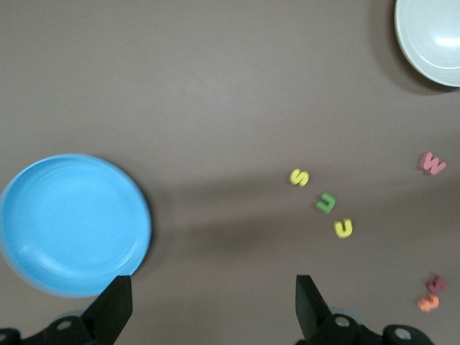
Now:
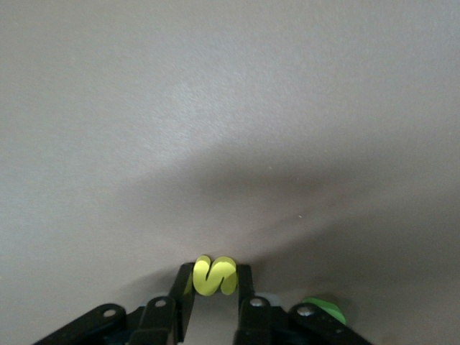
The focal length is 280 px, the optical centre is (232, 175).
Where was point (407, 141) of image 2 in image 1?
[372, 144]
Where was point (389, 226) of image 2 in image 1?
[358, 172]
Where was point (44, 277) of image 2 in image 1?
[223, 159]
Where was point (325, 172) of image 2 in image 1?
[342, 146]
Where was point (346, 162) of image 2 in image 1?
[350, 145]
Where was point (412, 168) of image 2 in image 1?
[371, 153]
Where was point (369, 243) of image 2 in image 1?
[350, 176]
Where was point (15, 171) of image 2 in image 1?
[226, 113]
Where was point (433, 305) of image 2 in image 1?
[364, 204]
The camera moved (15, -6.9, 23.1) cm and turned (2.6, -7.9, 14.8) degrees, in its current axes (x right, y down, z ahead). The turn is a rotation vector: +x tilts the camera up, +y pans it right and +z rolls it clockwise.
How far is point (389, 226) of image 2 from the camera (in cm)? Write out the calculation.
Same point in image 1: (358, 172)
Lens distortion: small
With the camera's turn undone = (358, 172) rotated by (-2.6, 7.9, -14.8) degrees = (403, 145)
Parallax in y = 145 - 226 = -81 px
Pixels from centre = 145 - 175 = -30 px
Depth = (focal length · move down - pixels from centre · move ahead) / parallax = (280 · (-6.9) - (-30) · 23.1) / (-81) = (-1932 - (-693)) / (-81) = -1239 / (-81) = 15.3 cm
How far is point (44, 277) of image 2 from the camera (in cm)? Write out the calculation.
Same point in image 1: (223, 159)
Lens distortion: small
With the camera's turn undone = (223, 159) rotated by (-2.6, 7.9, -14.8) degrees = (259, 169)
Parallax in x = 259 - 44 = 215 px
Pixels from centre = 259 - 232 = 27 px
Depth = (focal length · move right - pixels from centre · move ahead) / parallax = (280 · 15 - 27 · 23.1) / 215 = (4200 - 623.7) / 215 = 3576.3 / 215 = 16.6 cm
